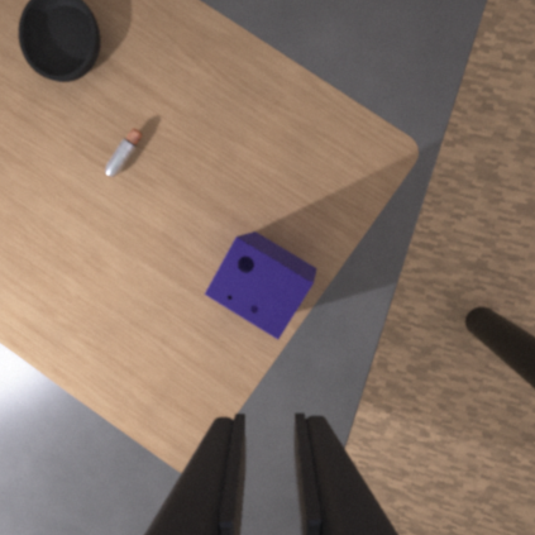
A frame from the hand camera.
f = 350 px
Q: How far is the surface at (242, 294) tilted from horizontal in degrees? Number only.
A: 0
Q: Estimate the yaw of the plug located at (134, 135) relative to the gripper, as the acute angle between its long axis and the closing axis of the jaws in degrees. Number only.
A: 51
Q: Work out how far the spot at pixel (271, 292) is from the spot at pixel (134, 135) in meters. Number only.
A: 0.21
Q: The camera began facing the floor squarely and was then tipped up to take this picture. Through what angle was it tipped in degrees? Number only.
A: 14
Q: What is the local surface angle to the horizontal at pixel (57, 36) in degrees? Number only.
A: 0
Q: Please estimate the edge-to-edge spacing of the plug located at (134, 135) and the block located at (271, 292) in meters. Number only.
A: 0.14
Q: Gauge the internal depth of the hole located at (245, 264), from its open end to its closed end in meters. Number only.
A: 0.01
